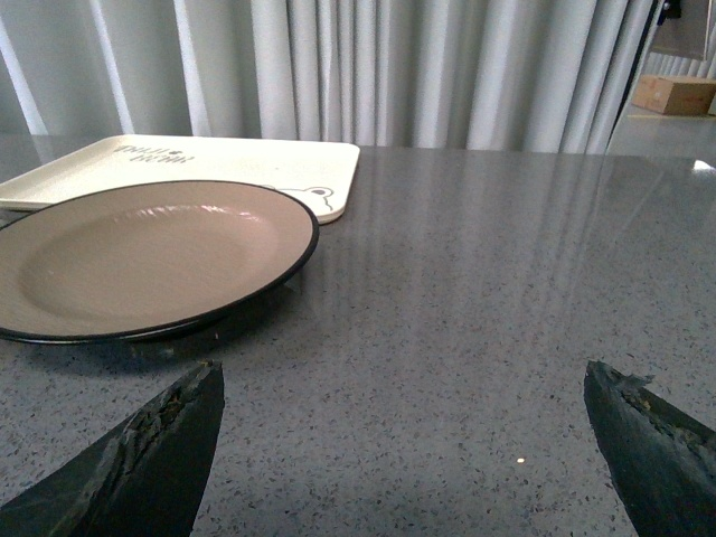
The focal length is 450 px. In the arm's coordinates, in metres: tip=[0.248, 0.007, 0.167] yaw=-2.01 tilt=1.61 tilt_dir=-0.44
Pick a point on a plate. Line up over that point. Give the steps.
Plate: pixel (140, 262)
Where the gripper would land: below the picture
Error right in the picture: about -0.174 m
Error up in the picture: about 0.220 m
Picture right, in the arm's axes = (cos(yaw), sin(yaw)) = (cos(-2.01), sin(-2.01)) = (-0.425, -0.905)
Picture up, in the arm's axes = (-sin(yaw), cos(yaw)) = (0.905, -0.425)
Move = error right * picture right + error up * picture up = -0.174 * (-0.425, -0.905) + 0.220 * (0.905, -0.425) = (0.273, 0.064) m
Target = tip + move = (0.248, 0.007) + (0.273, 0.064) = (0.521, 0.071) m
Distance to move = sqrt(0.273^2 + 0.064^2) = 0.280 m
Already lined up (within 0.02 m)? 0.280 >= 0.02, so no
